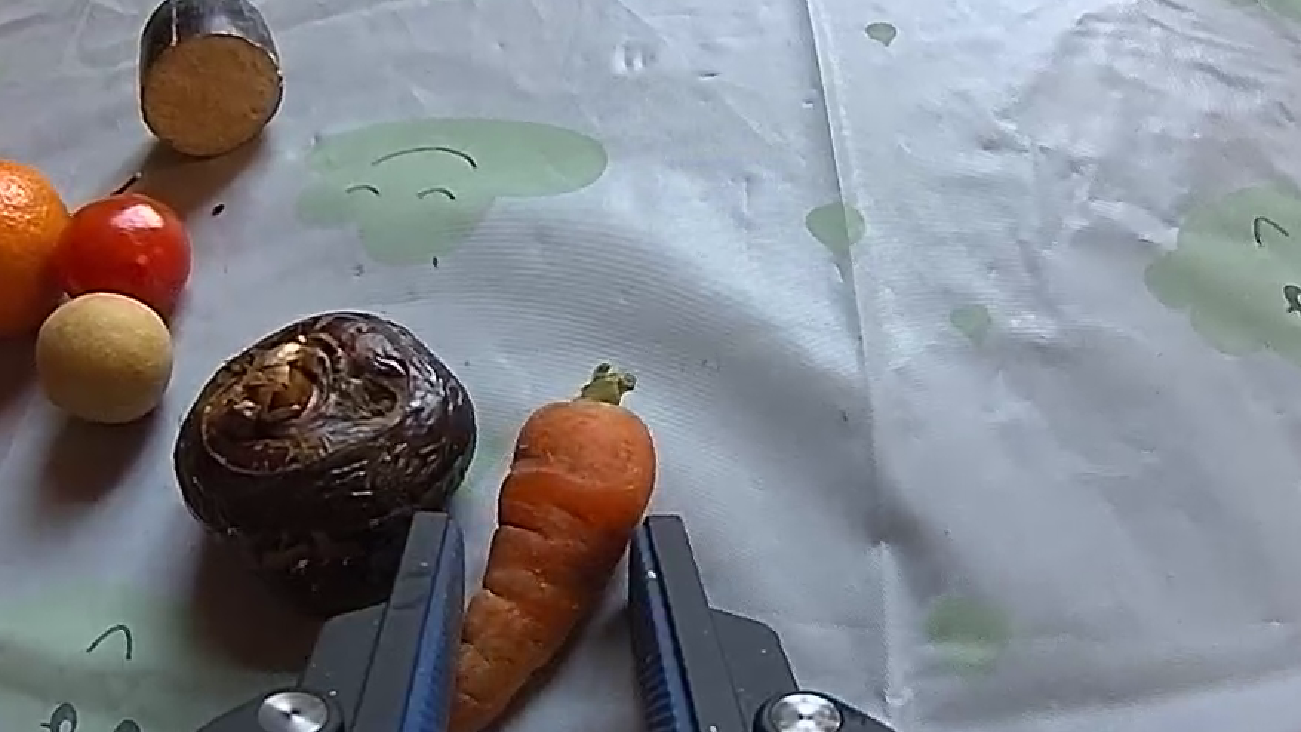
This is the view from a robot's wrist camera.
If the red tomato at column 123, row 240 and the carrot at column 577, row 488 got mixed up and traded places, where would the red tomato at column 123, row 240 sit relative to the carrot at column 577, row 488 afterward, right or left?
right
A pointer held at the carrot at column 577, row 488 should indicate the red tomato at column 123, row 240. Which way in the image does it aim horizontally, right or left?
left
